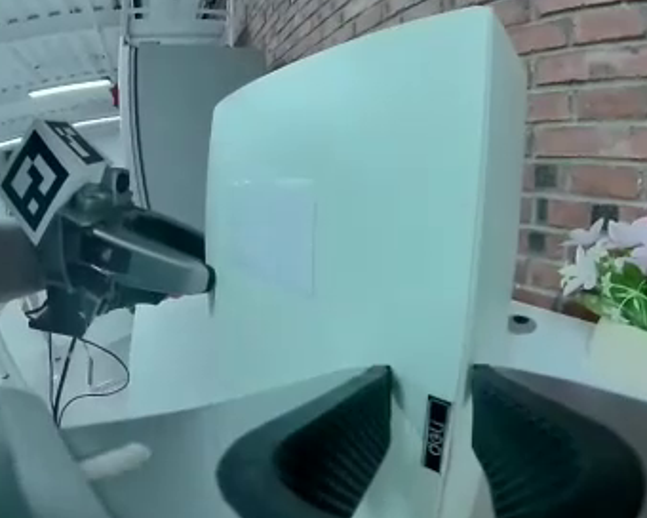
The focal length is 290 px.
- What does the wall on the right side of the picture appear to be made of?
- The wall appears to be made of brick.
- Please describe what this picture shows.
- The picture shows a large, pale, box-like object standing between two dark gripper fingers, with another robotic gripper on the left and flowers in front of a brick wall on the right.
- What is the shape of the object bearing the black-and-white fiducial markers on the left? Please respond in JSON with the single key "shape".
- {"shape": "cube"}
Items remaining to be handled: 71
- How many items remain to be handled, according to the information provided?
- 71 items
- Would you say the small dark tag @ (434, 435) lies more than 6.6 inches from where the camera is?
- No
